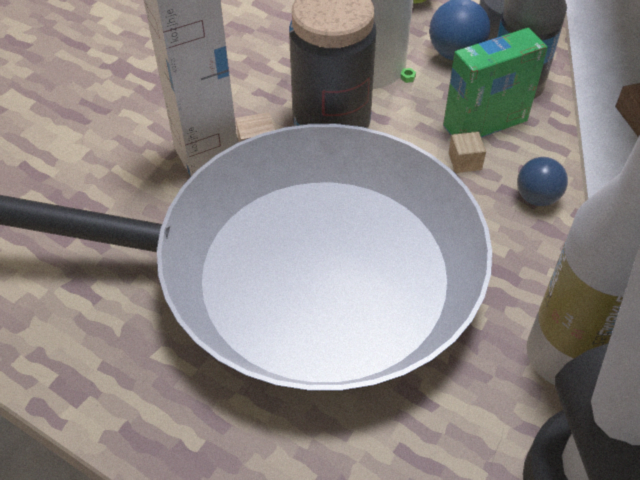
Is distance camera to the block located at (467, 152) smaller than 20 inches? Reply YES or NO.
NO
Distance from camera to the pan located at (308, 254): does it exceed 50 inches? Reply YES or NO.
NO
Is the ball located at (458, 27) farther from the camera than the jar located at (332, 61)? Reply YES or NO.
YES
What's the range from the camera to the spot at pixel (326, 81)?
24.9 inches
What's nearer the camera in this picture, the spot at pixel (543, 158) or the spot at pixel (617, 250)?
the spot at pixel (617, 250)
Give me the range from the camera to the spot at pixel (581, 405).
16.8 inches
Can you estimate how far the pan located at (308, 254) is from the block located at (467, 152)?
6.3 inches
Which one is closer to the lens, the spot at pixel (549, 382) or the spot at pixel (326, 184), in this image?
the spot at pixel (549, 382)
